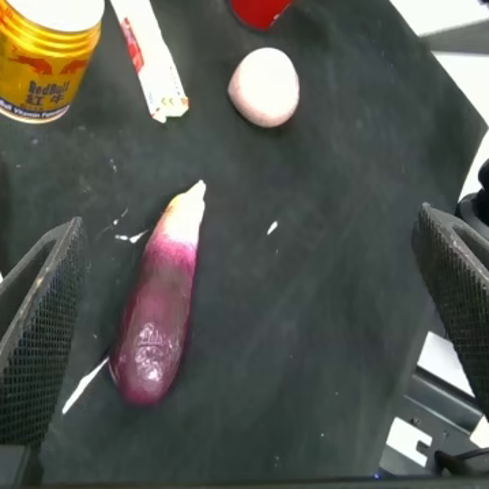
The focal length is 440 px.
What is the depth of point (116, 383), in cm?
25.4
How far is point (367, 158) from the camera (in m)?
0.492
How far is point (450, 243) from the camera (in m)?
0.105
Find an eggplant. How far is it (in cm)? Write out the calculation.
Location: (161, 316)
Edge pixels: (137, 283), (191, 299)
Size in pixels = √((191 − 137)² + (299 − 283)²) = 56 px
True size ≈ 3.4 cm
Depth = focal length × true size / size in pixels = 440 × 3.4 / 56 = 26.7 cm
